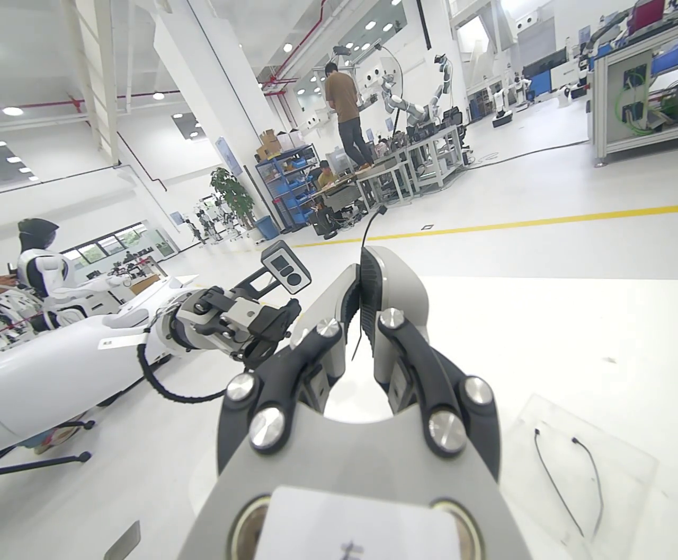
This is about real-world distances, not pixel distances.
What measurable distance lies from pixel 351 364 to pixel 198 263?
628.0cm

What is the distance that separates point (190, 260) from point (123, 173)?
2.655 m

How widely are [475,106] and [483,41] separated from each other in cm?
118.9

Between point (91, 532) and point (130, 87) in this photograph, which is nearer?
point (91, 532)

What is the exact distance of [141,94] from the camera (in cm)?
574.2

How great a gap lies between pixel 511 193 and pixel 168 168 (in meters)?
7.961

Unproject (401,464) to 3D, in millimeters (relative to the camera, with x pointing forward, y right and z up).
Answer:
(53, 10, -46)

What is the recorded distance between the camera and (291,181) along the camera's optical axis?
489.3cm

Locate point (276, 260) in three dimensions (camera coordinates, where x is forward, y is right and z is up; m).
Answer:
(0.295, -0.103, 0.002)

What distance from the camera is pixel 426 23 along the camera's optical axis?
522.9 cm

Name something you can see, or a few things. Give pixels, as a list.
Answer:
- thin black zip tie [382,210]
- clear flat plate [625,467]

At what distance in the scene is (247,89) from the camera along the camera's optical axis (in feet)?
14.038

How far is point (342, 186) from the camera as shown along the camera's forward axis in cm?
414.2

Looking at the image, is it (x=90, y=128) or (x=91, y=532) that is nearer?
(x=91, y=532)

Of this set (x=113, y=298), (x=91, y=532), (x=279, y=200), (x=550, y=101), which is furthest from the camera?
(x=550, y=101)

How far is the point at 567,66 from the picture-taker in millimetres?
4950

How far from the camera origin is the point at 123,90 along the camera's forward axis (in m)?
5.314

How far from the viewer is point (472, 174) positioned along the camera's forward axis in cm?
385.2
